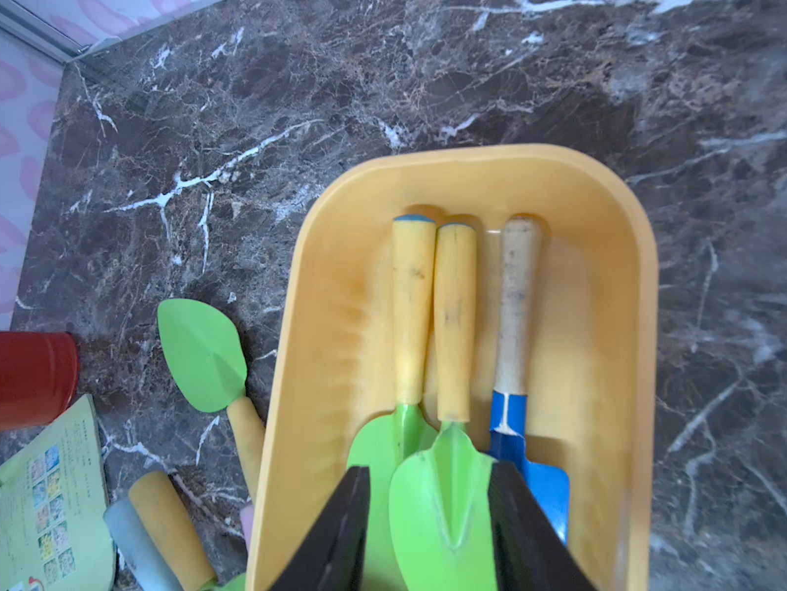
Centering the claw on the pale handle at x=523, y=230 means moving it 5.2 centimeters right and 3.8 centimeters up.
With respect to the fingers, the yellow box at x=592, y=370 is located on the right.
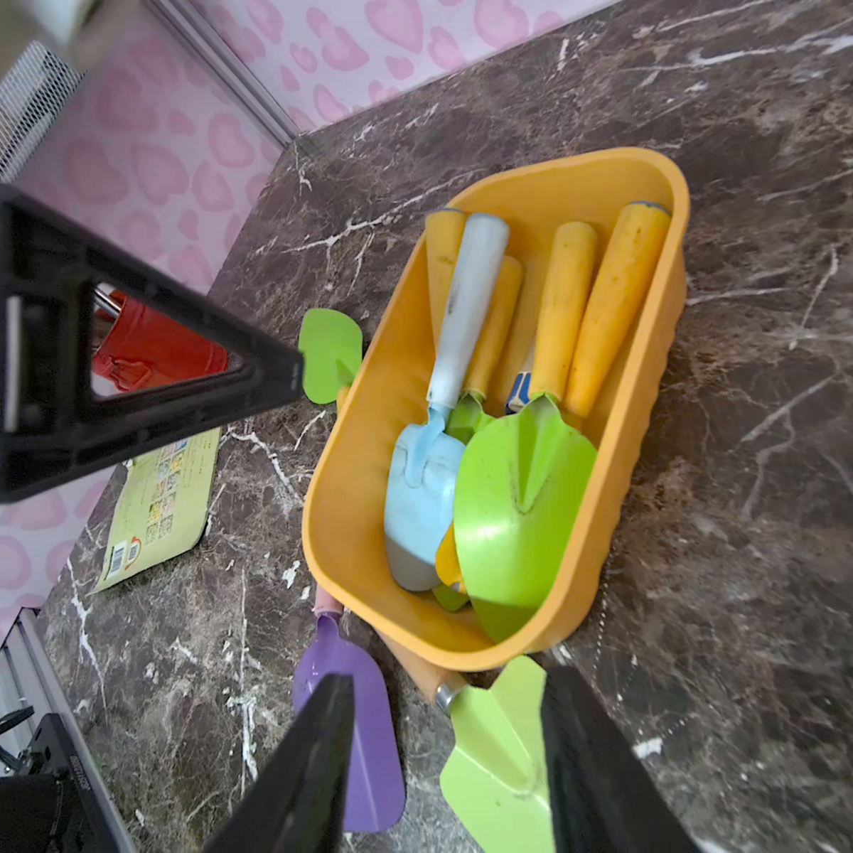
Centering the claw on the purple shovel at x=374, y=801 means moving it 3.3 centimeters left and 18.0 centimeters down.
